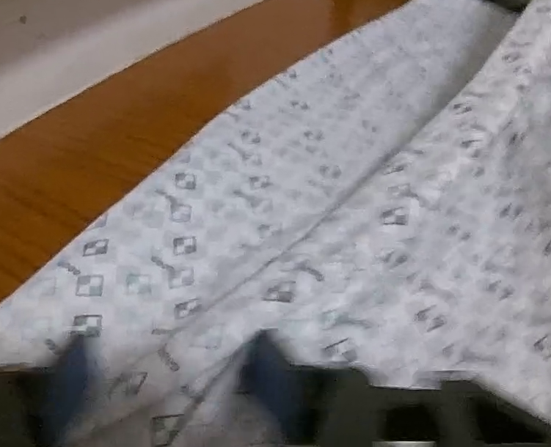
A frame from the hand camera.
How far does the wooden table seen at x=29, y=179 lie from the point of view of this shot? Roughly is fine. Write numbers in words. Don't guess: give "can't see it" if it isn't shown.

two hundred thirty-eight millimetres

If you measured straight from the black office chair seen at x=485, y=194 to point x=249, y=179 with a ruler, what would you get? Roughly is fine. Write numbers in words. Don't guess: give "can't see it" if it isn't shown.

can't see it

